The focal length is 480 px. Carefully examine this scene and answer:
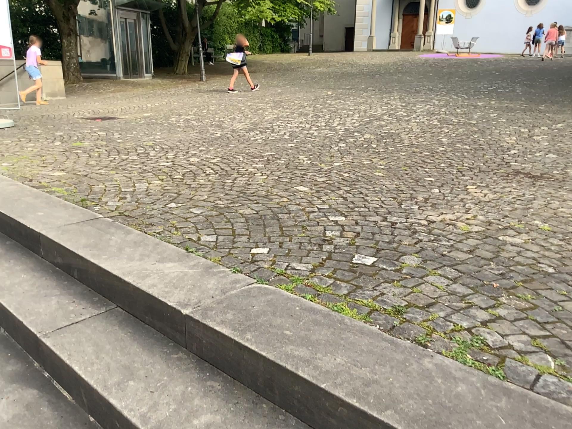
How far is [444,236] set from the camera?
2492 mm

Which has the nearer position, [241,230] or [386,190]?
[241,230]

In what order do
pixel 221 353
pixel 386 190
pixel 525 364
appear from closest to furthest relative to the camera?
pixel 525 364 < pixel 221 353 < pixel 386 190

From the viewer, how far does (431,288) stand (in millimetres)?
1871

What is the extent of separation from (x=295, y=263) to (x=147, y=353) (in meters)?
0.75

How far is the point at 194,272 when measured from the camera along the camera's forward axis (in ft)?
6.50

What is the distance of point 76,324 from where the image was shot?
6.06 ft

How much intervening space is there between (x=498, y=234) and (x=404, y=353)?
4.69ft

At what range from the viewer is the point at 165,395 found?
1.43 m

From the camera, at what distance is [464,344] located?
1.47 metres

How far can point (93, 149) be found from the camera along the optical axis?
15.4 ft

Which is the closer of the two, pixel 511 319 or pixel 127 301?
pixel 511 319

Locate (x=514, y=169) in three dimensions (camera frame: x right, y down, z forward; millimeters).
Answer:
(2112, -408, 4312)

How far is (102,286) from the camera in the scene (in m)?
2.07

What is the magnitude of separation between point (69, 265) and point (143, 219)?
0.51 meters

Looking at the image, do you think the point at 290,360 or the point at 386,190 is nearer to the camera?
the point at 290,360

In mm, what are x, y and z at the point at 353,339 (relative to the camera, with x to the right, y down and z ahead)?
(224, 389, 1480)

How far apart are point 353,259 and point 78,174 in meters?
2.61

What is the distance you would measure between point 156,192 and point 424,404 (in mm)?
2537

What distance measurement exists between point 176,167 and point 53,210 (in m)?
1.41

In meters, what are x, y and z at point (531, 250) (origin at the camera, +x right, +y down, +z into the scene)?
(1.23, 0.17, 2.33)

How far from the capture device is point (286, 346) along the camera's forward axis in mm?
1438

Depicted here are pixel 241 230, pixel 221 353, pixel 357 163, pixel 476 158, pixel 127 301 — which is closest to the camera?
pixel 221 353
